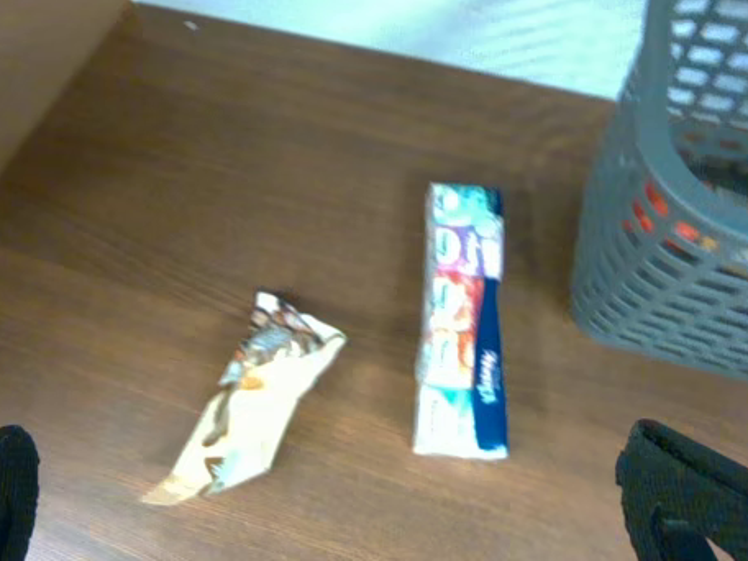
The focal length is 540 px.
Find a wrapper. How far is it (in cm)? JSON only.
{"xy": [460, 420], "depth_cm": 44.6}
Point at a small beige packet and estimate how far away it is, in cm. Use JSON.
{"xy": [292, 345], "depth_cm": 48.0}
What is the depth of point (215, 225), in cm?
60.6
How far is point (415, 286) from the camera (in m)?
0.566
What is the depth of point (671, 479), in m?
0.083
